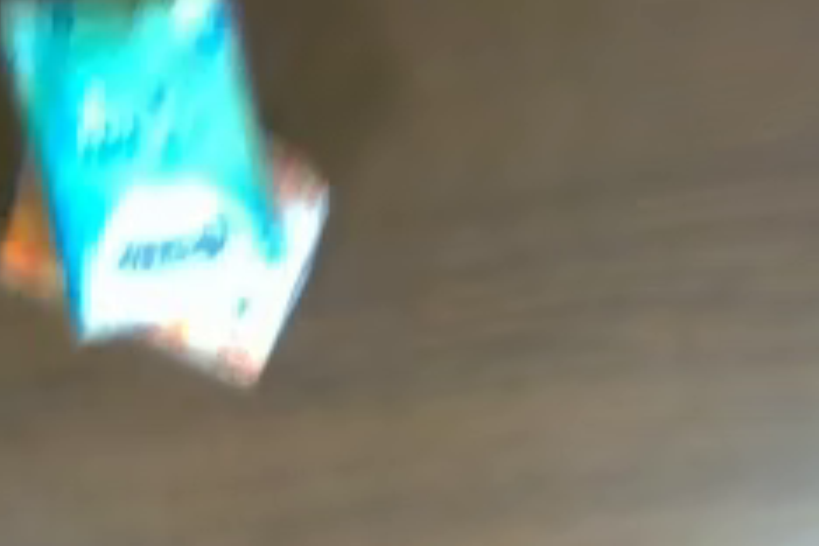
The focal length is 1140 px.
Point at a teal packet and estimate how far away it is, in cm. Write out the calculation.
Location: (120, 50)
Endpoints: (42, 173), (257, 124)
Apparent size = √((257 - 42)² + (173 - 124)²) = 221 px
Real size ≈ 5.1 cm
Distance = focal length · real size / apparent size = 1140 · 5.1 / 221 = 26.3 cm
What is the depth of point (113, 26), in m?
0.261
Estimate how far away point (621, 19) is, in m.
0.311
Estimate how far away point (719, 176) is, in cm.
32.5
